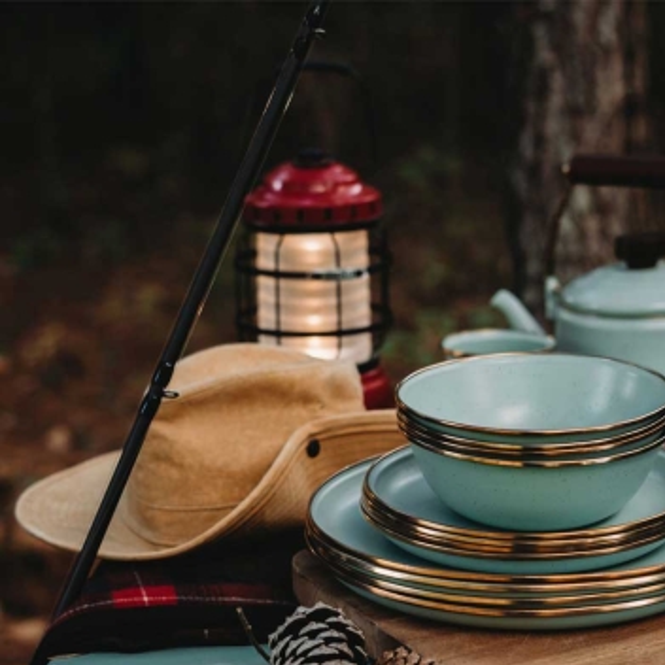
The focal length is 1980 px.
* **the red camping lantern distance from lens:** 155 centimetres
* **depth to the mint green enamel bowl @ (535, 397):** 127 centimetres
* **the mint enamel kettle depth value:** 151 centimetres
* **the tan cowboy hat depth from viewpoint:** 132 centimetres
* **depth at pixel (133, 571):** 128 centimetres
